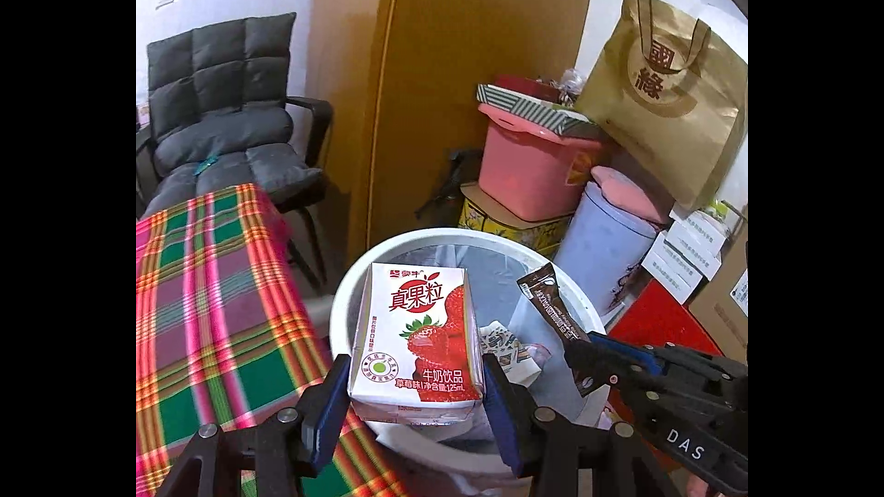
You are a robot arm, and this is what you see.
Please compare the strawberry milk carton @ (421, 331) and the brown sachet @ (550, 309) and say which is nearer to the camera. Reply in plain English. Comparing how far the strawberry milk carton @ (421, 331) and the brown sachet @ (550, 309) are from the camera, the nearer is the strawberry milk carton.
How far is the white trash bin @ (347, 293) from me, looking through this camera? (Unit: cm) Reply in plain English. Judging by eye, the white trash bin @ (347, 293) is 21.0 centimeters from the camera.
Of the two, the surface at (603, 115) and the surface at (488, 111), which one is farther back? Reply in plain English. Of the surface at (603, 115) and the surface at (488, 111), the one with the larger depth is the surface at (488, 111).
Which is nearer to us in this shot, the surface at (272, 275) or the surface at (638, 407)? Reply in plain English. Of the surface at (638, 407) and the surface at (272, 275), the one nearer the lens is the surface at (638, 407).
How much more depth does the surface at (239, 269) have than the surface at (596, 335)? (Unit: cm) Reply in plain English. With the surface at (596, 335) set to zero depth, the surface at (239, 269) sits at 5.2 centimeters.
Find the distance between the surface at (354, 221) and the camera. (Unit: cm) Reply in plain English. The distance from the camera to the surface at (354, 221) is 64.2 centimeters.
